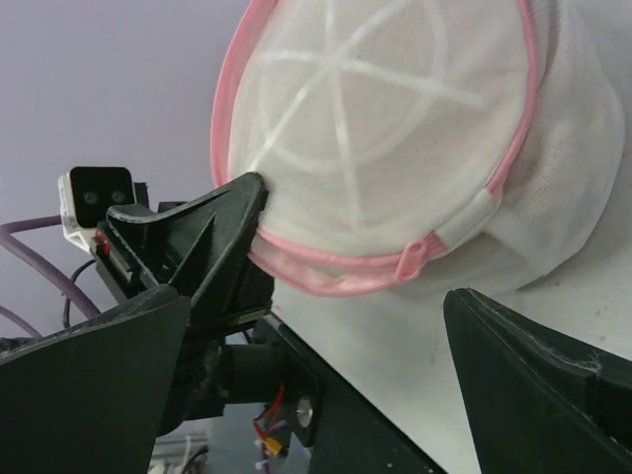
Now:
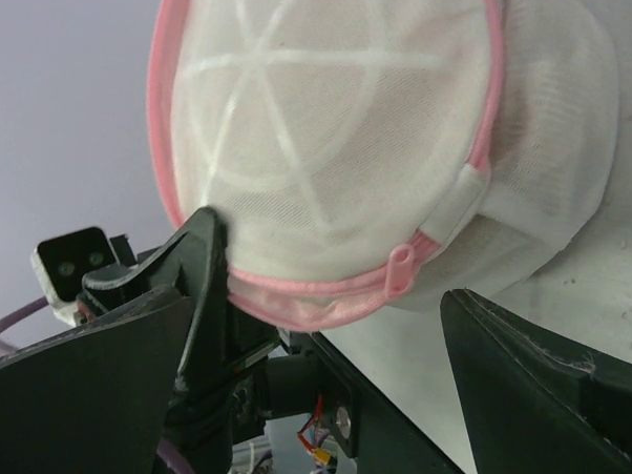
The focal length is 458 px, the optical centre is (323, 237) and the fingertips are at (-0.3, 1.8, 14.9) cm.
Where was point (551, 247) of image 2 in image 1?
[537, 271]
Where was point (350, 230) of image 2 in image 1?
[377, 219]
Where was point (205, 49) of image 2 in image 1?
[288, 42]
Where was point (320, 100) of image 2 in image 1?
[379, 109]
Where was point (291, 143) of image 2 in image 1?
[346, 138]
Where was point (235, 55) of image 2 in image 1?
[316, 54]
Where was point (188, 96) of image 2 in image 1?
[262, 77]
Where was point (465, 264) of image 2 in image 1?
[462, 270]
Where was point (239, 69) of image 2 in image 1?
[316, 67]
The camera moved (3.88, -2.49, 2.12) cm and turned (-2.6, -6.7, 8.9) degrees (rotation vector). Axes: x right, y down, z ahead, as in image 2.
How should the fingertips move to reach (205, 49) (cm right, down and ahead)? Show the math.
Match in image 1: (288, 42)
Lens distortion: small
Corrected for the turn = (288, 42) rotated by (2.6, 6.7, -8.9) degrees = (309, 22)
Disparity in x = 309 - 205 = 104 px
Pixels from centre = 309 - 323 = -14 px
Depth = (focal length × move right - pixels from centre × move ahead) / disparity = (458 × 3.88 - (-14) × 2.12) / 104 = (1777.04 - (-29.68)) / 104 = 1806.72 / 104 = 17.4 cm
Right of the camera = (x - centre x) × depth / focal length = (205 - 323) × 17.4 / 458 = -4.5 cm
Down from the camera = (y - centre y) × depth / focal length = (49 - 237) × 17.4 / 458 = -7.1 cm
Offset = (right, down, depth) - fingertips = (-4.5, -7.1, 17.4) - (-0.3, 1.8, 14.9) = (-4.2, -8.9, 2.5) cm
Between the fingers? no
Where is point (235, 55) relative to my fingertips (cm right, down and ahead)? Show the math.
Match in image 1: (316, 54)
Lens distortion: small
Corrected for the turn = (316, 54) rotated by (2.6, 6.7, -8.9) degrees = (339, 28)
Disparity in x = 339 - 235 = 104 px
Pixels from centre = 339 - 323 = 16 px
Depth = (focal length × move right - pixels from centre × move ahead) / disparity = (458 × 3.88 - 16 × 2.12) / 104 = (1777.04 - 33.92) / 104 = 1743.12 / 104 = 16.8 cm
Right of the camera = (x - centre x) × depth / focal length = (235 - 323) × 16.8 / 458 = -3.2 cm
Down from the camera = (y - centre y) × depth / focal length = (55 - 237) × 16.8 / 458 = -6.7 cm
Offset = (right, down, depth) - fingertips = (-3.2, -6.7, 16.8) - (-0.3, 1.8, 14.9) = (-2.9, -8.5, 1.9) cm
Between the fingers? no
